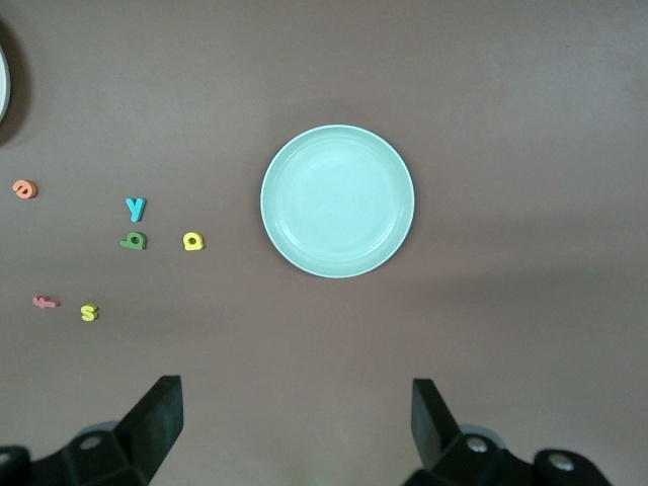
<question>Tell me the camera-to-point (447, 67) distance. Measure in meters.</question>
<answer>approx. 0.485 meters</answer>
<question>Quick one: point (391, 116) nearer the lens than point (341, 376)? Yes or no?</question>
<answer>yes</answer>
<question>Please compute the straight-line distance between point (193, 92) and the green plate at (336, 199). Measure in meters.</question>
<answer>approx. 0.232 meters</answer>
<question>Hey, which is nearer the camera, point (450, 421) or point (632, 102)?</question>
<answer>point (450, 421)</answer>
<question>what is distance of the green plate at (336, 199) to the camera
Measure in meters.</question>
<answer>approx. 0.525 meters</answer>
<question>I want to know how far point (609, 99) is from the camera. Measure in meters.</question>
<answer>approx. 0.484 meters</answer>
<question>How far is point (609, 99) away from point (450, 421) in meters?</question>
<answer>approx. 0.538 meters</answer>
